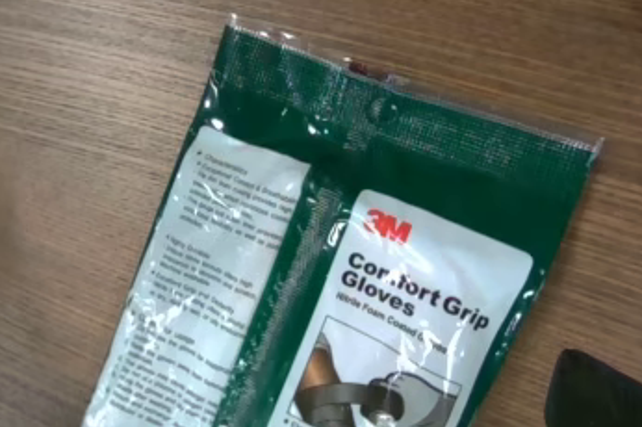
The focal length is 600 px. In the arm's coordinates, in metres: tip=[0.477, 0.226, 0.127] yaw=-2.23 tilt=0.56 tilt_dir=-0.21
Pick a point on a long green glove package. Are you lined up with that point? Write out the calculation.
Long green glove package: pixel (364, 214)
Spot straight below the gripper: (348, 283)
Error right in the picture ≈ 0.005 m
Error up in the picture ≈ 0.024 m
Picture right, in the arm's axes = (cos(yaw), sin(yaw)) = (cos(-2.23), sin(-2.23)) = (-0.612, -0.790)
Picture up, in the arm's axes = (-sin(yaw), cos(yaw)) = (0.790, -0.612)
Move = error right × picture right + error up × picture up = 0.005 × (-0.612, -0.790) + 0.024 × (0.790, -0.612) = (0.016, -0.019) m
New position = tip + move = (0.477, 0.226) + (0.016, -0.019) = (0.493, 0.207) m
Distance to move = √(0.016² + (-0.019)²) = 0.025 m
Lined up (within 0.02 m)? 0.025 ≥ 0.02, so no
